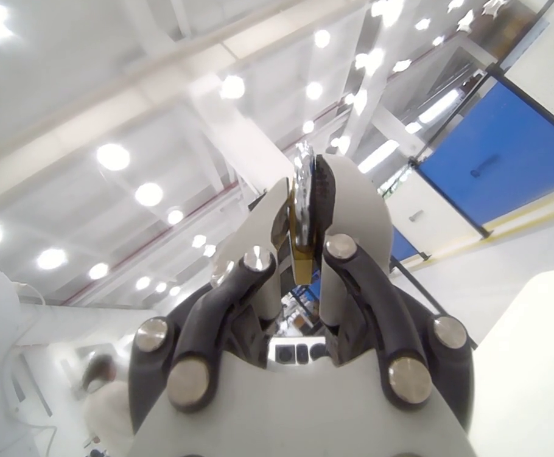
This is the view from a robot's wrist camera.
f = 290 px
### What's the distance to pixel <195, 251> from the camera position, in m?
6.51 meters.

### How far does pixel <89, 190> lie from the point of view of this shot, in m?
3.73 meters.

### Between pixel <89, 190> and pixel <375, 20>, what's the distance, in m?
4.55 meters.

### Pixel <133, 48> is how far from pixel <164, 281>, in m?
5.03 meters.

